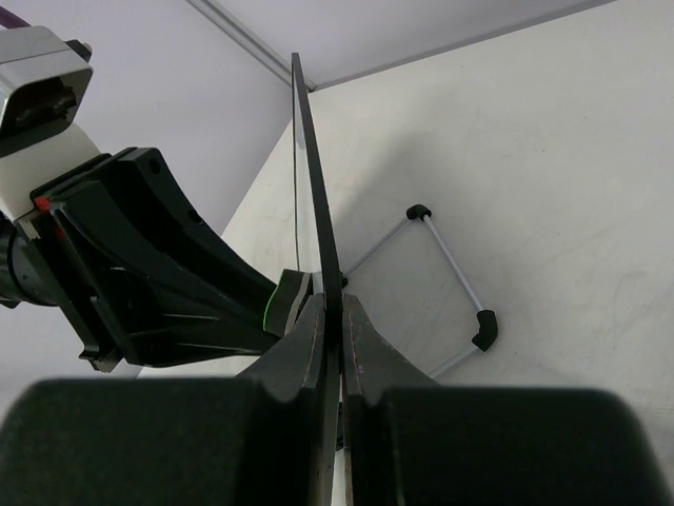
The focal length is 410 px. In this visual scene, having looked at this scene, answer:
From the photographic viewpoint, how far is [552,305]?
9.33 inches

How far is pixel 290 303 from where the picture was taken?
20.7 centimetres

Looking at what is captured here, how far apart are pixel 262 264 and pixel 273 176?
222mm

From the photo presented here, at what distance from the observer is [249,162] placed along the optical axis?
85.9cm

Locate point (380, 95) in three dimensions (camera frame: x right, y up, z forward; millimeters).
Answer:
(57, 220, 552)

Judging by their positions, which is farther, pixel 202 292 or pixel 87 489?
pixel 202 292

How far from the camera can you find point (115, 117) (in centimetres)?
73.1

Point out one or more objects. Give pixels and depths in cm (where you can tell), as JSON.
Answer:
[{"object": "thin wire stand", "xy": [452, 265]}, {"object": "pale bench", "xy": [549, 159], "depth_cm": 28.7}]

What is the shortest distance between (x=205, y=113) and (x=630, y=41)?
70.4 centimetres

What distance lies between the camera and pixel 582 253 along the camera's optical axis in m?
0.24

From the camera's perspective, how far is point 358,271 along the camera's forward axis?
1.301ft

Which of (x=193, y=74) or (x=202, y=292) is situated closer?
(x=202, y=292)

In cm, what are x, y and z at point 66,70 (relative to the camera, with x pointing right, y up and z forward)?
(-10.7, 7.4, 16.0)

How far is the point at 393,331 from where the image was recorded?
1.056 ft

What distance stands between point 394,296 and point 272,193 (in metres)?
0.42

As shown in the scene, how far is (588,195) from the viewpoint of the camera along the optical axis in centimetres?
25.2

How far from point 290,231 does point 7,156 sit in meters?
0.40

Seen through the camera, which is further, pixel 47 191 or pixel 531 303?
pixel 531 303
